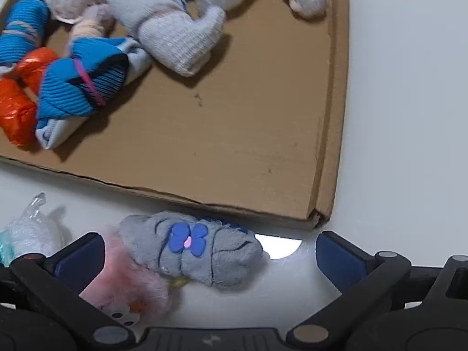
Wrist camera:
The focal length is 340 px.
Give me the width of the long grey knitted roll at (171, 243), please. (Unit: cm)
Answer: The estimated width of the long grey knitted roll at (171, 243) is 2.9 centimeters.
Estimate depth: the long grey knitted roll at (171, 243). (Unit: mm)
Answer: The camera is separated from the long grey knitted roll at (171, 243) by 160 millimeters.
